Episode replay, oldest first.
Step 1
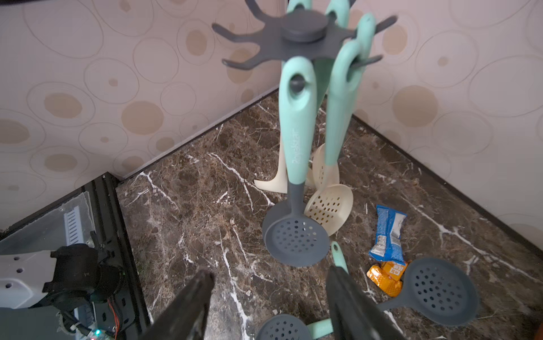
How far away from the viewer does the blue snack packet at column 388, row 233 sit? 0.403 metres
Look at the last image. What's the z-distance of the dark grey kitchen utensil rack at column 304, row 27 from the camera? 0.104 metres
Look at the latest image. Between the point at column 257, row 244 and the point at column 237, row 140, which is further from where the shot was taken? The point at column 237, row 140
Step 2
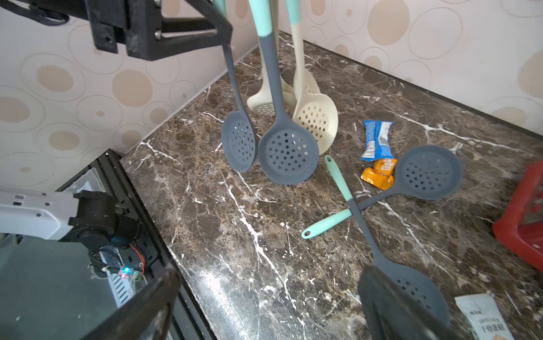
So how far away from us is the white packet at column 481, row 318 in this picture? 0.284 metres
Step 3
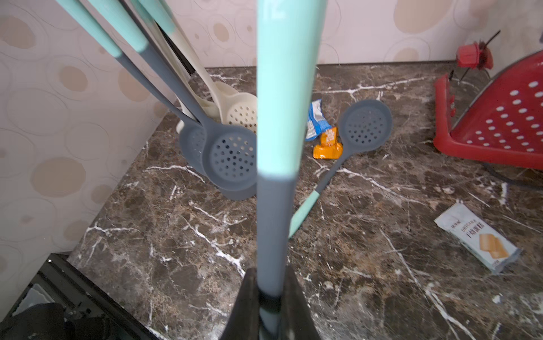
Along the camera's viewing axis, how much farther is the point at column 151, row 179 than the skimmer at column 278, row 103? 0.503 metres
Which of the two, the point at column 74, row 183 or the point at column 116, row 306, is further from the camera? The point at column 74, row 183
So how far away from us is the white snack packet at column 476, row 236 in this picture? 0.277 metres
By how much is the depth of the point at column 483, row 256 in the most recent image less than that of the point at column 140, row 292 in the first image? 0.150 metres
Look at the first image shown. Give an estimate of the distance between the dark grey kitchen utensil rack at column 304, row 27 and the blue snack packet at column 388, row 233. 0.427 metres
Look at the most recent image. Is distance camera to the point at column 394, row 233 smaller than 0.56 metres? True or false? True
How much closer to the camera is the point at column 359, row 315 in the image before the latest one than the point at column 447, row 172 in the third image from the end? 0.169 metres
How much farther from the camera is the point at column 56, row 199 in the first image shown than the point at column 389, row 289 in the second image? 0.470 metres
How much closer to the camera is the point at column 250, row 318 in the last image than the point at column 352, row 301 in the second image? 0.268 metres
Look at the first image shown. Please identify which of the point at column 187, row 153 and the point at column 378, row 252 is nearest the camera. The point at column 378, row 252
